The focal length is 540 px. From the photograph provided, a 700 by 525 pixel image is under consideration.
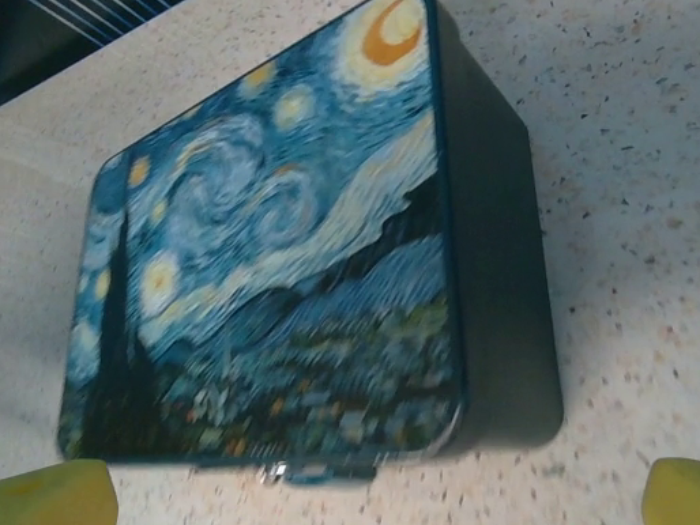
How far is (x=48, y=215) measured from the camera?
1.535ft

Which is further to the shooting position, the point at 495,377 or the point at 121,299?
the point at 121,299

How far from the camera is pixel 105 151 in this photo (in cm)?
42.8

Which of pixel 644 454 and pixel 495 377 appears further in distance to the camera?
pixel 644 454

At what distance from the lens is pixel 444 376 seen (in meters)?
0.111

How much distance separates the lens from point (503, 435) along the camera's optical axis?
0.423 feet

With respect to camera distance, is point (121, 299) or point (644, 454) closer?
point (644, 454)

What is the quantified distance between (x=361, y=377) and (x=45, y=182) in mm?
472

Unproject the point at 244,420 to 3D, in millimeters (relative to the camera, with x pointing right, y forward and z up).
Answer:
(-28, 143, -43)

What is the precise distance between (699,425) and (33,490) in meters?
0.156

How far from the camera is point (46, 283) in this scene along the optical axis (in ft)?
1.421

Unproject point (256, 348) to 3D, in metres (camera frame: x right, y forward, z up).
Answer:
(-0.026, 0.147, -0.024)

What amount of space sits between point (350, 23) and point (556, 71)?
0.284ft

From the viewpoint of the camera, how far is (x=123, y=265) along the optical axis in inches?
8.10

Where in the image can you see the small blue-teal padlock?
[323, 468]

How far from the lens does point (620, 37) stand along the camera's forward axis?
0.186 m

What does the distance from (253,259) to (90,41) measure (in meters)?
0.473

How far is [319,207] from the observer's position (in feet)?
0.481
